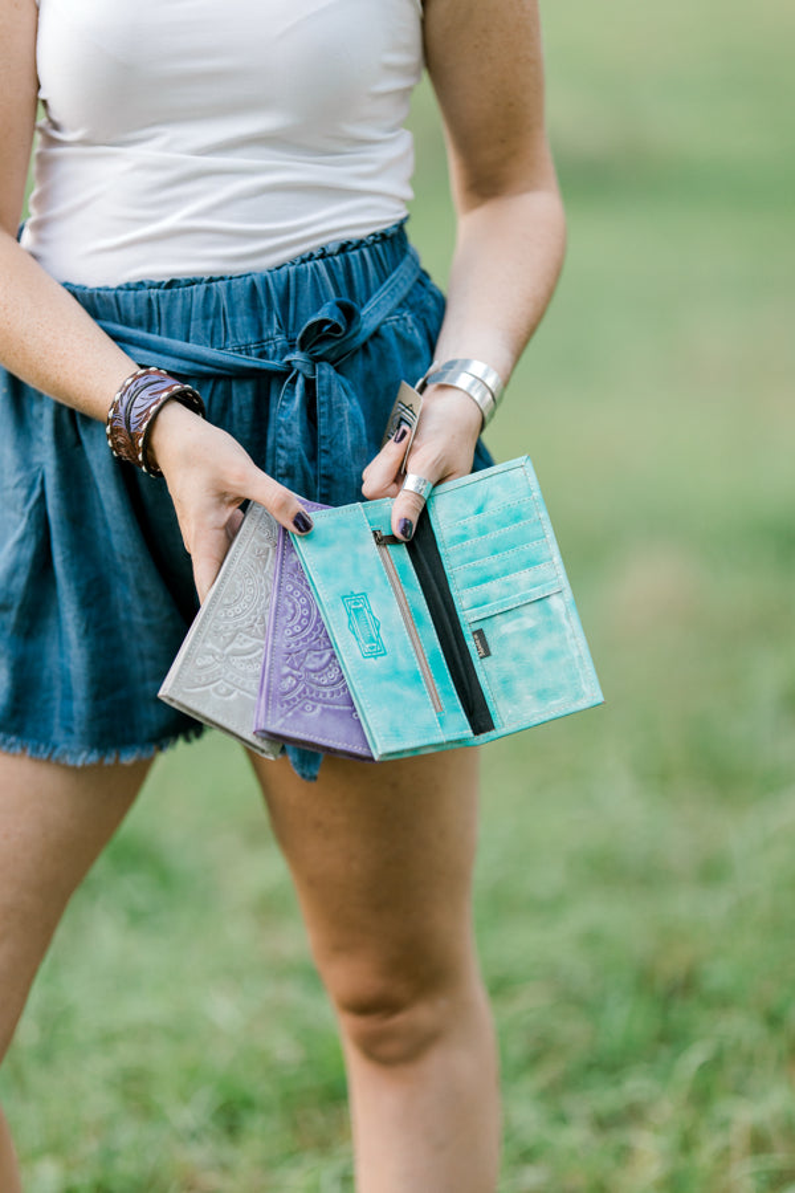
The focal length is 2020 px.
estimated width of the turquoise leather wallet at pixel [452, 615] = 0.2 metres.
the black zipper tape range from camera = 1.6 metres.
